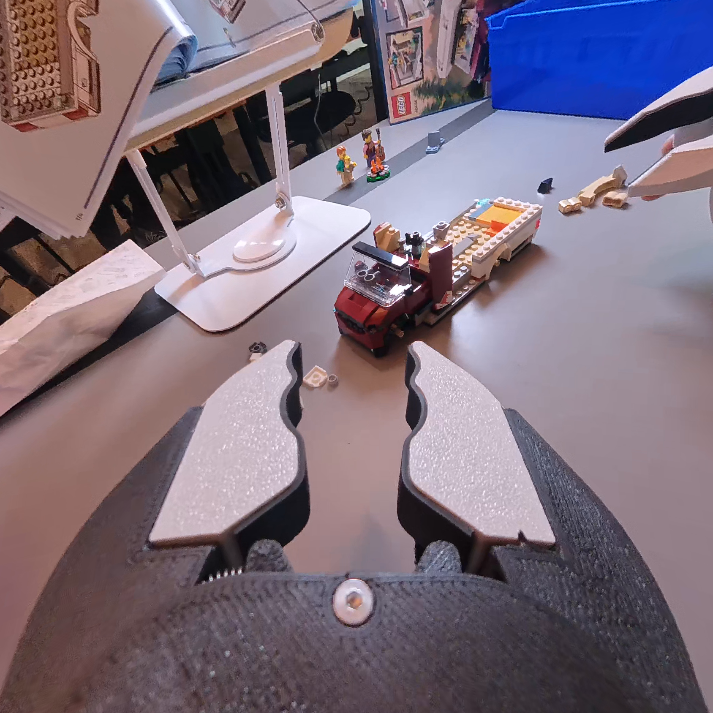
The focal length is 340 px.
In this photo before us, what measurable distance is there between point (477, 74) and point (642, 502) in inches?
25.65

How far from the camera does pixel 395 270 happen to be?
22.2 cm

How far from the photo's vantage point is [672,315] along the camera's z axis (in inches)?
8.68

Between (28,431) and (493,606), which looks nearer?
(493,606)

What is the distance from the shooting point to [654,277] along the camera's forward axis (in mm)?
245

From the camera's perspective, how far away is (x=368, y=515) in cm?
17.8

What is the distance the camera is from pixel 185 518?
0.208 ft

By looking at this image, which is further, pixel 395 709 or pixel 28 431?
pixel 28 431

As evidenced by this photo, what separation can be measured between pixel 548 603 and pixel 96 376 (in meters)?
0.374

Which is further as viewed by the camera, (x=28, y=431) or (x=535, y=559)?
(x=28, y=431)

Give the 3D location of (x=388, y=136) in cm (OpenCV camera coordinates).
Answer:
(5.2, -35.5, 56.6)

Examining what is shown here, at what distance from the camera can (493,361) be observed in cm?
22.7

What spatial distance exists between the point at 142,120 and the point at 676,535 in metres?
0.370

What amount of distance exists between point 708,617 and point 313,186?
0.540m

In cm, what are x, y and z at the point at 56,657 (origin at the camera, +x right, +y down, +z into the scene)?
(-4.1, 4.2, 4.5)

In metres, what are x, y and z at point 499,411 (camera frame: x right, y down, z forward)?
(0.039, 0.015, 0.092)

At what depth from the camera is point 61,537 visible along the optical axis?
208 millimetres

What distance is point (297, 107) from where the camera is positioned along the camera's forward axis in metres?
2.050

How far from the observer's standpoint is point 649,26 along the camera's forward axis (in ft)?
1.156

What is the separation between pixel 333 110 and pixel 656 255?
7.359 ft
